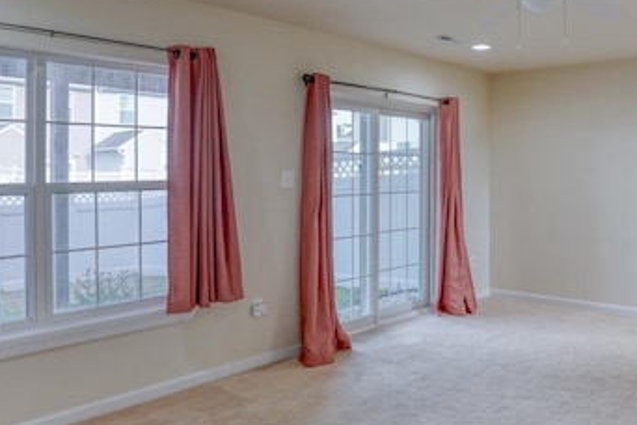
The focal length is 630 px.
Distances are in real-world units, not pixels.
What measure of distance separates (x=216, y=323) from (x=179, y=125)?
134cm

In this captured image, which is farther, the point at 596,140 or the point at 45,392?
the point at 596,140

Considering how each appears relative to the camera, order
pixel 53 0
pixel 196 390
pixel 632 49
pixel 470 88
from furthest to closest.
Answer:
pixel 470 88 → pixel 632 49 → pixel 196 390 → pixel 53 0

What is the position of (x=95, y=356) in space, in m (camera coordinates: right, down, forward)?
(-1.25, 0.82, 3.78)

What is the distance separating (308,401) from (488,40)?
3063mm

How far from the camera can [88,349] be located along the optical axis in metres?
3.75

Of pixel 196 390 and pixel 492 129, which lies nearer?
pixel 196 390

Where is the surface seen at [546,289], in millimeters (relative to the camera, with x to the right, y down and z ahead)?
(2370, 799, 6370)

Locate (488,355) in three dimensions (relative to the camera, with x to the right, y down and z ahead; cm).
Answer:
(129, 107, 470)

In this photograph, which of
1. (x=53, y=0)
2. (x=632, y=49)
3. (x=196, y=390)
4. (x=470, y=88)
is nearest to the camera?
(x=53, y=0)

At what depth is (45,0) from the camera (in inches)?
137

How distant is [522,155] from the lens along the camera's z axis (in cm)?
647

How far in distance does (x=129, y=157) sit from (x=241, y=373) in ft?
5.34

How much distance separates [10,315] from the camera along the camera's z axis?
355 centimetres

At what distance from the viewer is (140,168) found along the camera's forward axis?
4021mm

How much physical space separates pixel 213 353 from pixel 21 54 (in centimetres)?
214

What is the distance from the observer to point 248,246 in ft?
14.7

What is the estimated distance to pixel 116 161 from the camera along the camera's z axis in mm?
3908

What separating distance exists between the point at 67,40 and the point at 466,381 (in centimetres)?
316

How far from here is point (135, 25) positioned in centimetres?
384

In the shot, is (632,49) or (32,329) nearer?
(32,329)

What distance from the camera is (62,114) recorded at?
366 cm

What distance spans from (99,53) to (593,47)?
3.86m
